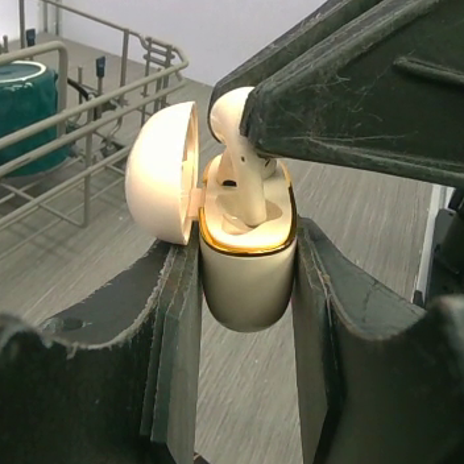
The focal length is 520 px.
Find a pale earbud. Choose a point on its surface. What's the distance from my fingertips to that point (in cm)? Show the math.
Where the fingertips would meet: pixel (248, 227), depth ≈ 14.9 cm
Pale earbud: pixel (241, 166), depth ≈ 11.1 cm
Ahead = object depth − fingertip depth = 11.1 − 14.9 = -3.8 cm
Right of the fingertips ≈ 0.0 cm
Down from the fingertips ≈ -1.8 cm
Distance = √(ahead² + right² + down²) = √((-3.8)² + 0.0² + (-1.8)²) = 4.2 cm
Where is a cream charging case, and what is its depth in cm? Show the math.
Position in the image: (248, 262)
Edges: (149, 119), (291, 291)
Apparent size = √((291 − 149)² + (291 − 119)²) = 223 px
Actual size ≈ 5.1 cm
Distance from the camera = focal length × actual size ÷ apparent size = 520 × 5.1 ÷ 223 = 11.9 cm
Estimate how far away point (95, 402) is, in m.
0.05
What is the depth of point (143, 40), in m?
0.51
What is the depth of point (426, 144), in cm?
12.1
